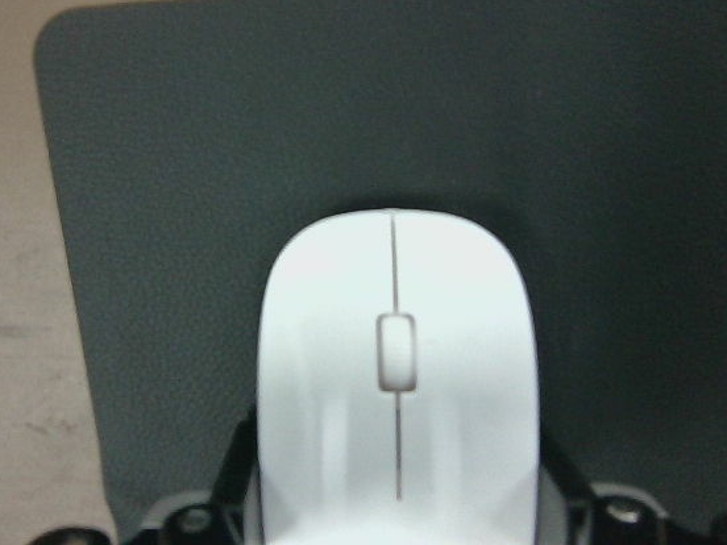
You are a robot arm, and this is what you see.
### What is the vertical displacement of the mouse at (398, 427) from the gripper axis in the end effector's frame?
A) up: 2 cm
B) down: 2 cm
A

